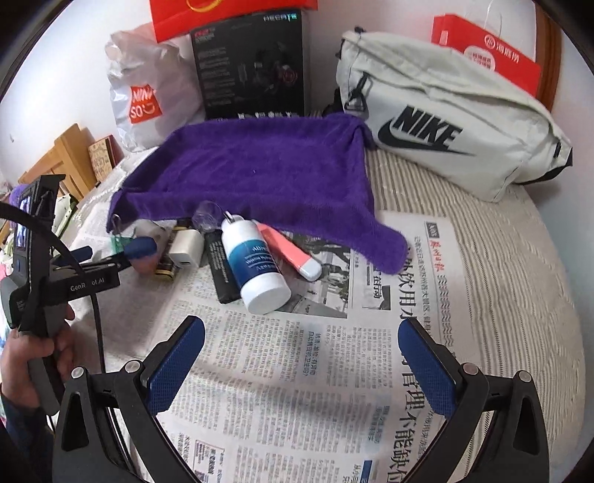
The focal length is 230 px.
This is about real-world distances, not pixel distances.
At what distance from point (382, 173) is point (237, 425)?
0.319m

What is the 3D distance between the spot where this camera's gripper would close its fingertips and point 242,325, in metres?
0.066

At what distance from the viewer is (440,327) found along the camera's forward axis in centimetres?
15.7

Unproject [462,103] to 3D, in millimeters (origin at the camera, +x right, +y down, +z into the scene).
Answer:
(208, -194, 194)

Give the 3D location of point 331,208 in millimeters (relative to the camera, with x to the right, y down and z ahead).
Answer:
(25, -38, 191)

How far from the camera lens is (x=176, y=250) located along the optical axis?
187 millimetres

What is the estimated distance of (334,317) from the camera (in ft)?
0.563

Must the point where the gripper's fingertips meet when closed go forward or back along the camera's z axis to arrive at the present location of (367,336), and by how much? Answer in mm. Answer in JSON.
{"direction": "forward", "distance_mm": 31}

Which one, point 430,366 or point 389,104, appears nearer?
point 430,366

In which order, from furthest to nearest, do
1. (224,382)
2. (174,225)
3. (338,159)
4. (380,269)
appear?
(338,159), (174,225), (380,269), (224,382)

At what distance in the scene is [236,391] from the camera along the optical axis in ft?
0.444

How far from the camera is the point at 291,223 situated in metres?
0.213

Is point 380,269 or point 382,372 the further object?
point 380,269

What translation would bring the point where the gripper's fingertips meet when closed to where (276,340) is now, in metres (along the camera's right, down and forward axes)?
(-0.020, 0.029, 0.032)

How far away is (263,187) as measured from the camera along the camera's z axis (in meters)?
0.261

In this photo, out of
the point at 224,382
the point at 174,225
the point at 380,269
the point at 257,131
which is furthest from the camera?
the point at 257,131

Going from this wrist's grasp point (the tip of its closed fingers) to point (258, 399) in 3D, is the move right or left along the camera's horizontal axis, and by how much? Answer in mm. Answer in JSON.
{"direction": "left", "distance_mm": 31}

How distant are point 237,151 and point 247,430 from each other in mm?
353

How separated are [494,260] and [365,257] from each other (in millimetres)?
164

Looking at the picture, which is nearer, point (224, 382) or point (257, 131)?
point (224, 382)

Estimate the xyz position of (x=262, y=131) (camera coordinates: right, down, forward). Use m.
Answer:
(-0.066, -0.201, 0.335)

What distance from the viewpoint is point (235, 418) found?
123 millimetres

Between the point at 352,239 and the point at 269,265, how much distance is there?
0.261ft

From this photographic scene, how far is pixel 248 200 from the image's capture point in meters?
0.203

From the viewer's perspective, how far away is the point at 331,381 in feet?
0.456

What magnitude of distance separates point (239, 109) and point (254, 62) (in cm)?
10.5

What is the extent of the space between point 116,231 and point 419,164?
1.476 ft
